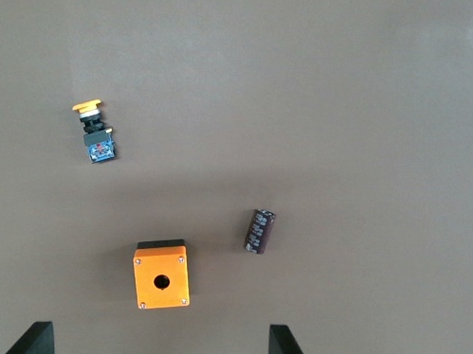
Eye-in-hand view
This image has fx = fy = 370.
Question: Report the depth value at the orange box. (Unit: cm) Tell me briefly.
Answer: Along the camera's viewing axis, the orange box is 49.6 centimetres out.

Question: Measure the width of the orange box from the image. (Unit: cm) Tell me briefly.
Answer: For the orange box, the width is 7.1 centimetres.

